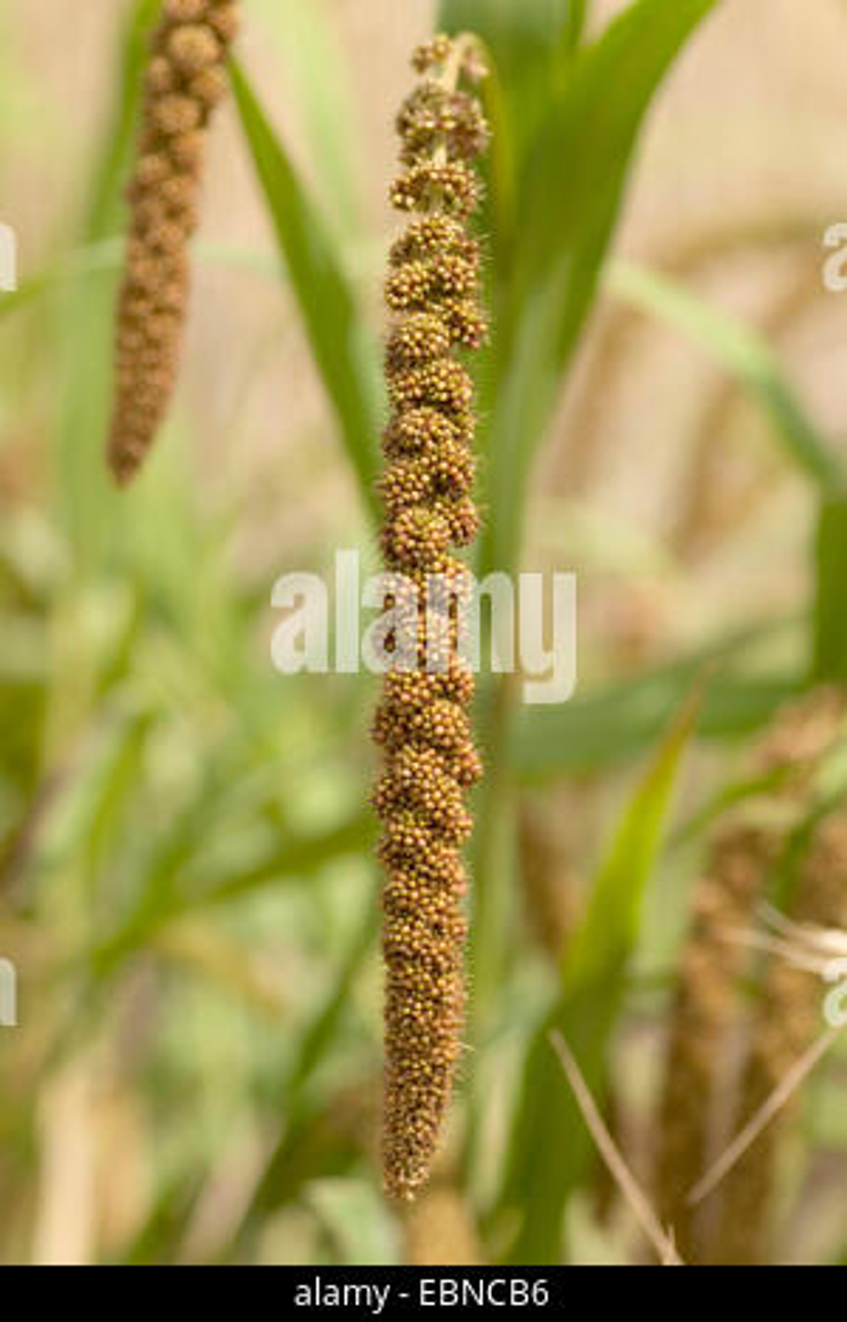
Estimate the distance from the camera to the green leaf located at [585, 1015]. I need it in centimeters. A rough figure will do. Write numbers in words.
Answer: forty-five centimetres
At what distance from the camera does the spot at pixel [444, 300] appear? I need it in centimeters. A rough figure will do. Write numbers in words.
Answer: thirty-three centimetres
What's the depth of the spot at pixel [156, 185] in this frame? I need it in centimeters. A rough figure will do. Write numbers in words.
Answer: thirty-eight centimetres
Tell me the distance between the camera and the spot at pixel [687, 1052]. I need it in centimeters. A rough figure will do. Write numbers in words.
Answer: forty-six centimetres
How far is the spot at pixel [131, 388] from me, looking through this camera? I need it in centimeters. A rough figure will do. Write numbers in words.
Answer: thirty-seven centimetres
